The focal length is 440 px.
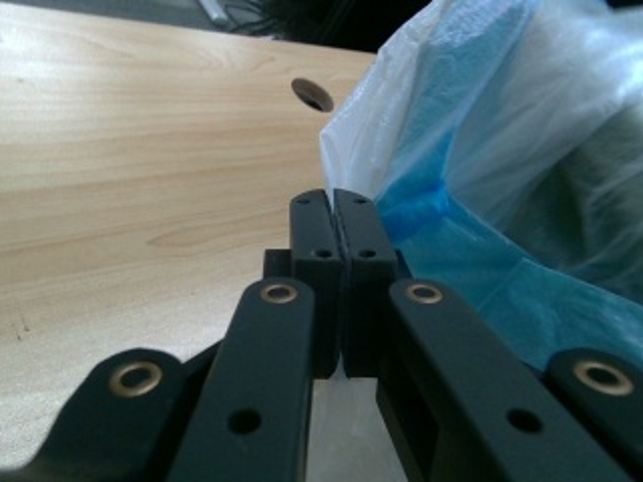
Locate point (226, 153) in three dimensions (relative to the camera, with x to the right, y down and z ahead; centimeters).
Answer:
(-7.0, -6.4, 31.8)

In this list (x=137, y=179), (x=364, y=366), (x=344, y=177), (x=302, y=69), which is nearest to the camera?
(x=364, y=366)

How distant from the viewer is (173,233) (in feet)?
0.831

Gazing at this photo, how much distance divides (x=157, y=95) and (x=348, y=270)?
0.932 ft

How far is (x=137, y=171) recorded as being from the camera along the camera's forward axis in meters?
0.265

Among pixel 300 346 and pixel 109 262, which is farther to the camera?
pixel 109 262

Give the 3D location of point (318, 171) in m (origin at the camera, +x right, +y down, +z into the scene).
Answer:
(-0.003, -0.058, 0.365)

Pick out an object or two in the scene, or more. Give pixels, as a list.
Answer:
- bag (521, 201)

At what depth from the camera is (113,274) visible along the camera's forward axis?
22.0cm

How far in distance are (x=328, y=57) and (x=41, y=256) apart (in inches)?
15.75

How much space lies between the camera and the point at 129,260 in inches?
9.01

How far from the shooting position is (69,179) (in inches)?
9.34

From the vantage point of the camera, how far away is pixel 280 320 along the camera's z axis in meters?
0.069

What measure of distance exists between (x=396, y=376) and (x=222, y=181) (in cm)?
24.3

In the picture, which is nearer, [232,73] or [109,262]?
[109,262]

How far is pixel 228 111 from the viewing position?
1.141ft

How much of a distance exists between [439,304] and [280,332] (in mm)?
27

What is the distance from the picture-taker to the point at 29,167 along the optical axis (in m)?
0.228
